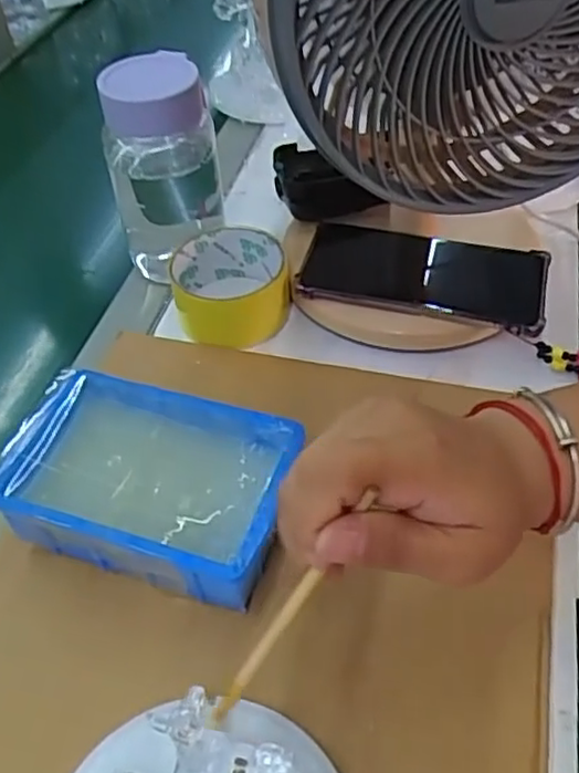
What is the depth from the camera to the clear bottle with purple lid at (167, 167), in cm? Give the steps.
Edges: (122, 58), (169, 283)
Physical size parallel to the image plane ≈ 16.5 cm
Apparent size = √((169 − 122)² + (283 − 58)²) = 230 px
Focal length ≈ 730 px
Distance from the camera = focal length × physical size ÷ apparent size = 730 × 16.5 ÷ 230 = 52.4 cm
